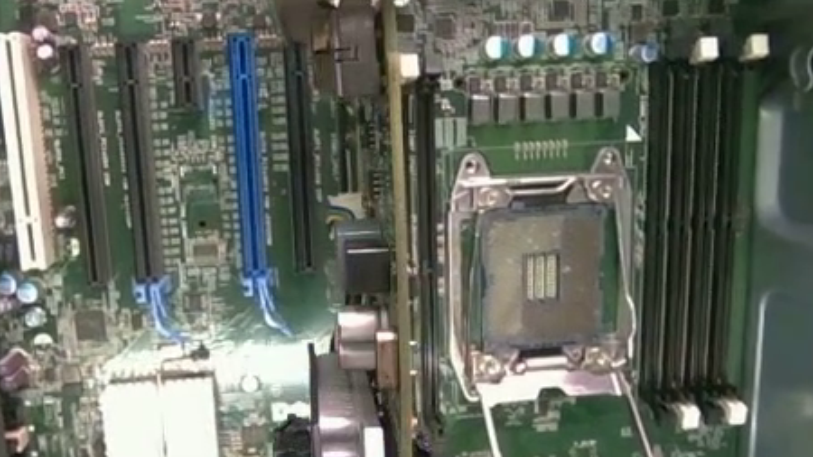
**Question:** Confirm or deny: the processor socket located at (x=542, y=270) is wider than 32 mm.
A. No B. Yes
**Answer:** B

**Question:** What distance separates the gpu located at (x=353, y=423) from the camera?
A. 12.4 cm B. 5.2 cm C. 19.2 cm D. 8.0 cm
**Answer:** A

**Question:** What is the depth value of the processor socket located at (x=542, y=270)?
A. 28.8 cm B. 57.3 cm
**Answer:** A

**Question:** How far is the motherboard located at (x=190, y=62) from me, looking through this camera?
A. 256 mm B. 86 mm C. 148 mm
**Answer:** A

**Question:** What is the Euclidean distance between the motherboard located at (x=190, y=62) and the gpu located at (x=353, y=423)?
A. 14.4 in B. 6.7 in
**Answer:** B

